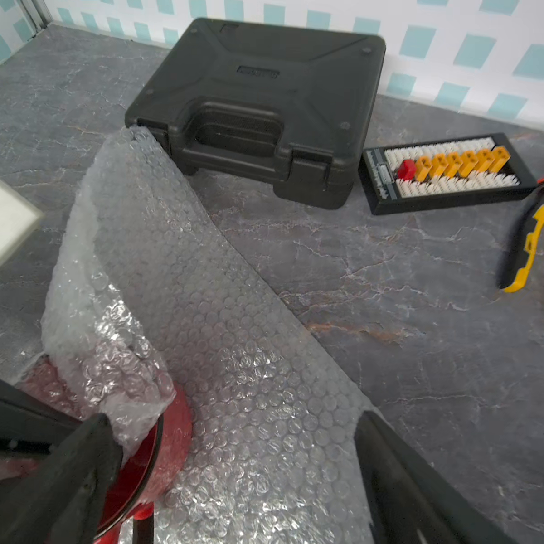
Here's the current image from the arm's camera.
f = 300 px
In the wrist camera image, what side-to-side and up-down translation aligns the tool tip with the bubble wrap at [268, 482]? Give it in m. Use signs: + is right and up.
=> 0.022, -0.134
Is the bubble wrap at [268, 482] still farther away than 0.034 m along the line the tool tip is pointing?
=> Yes
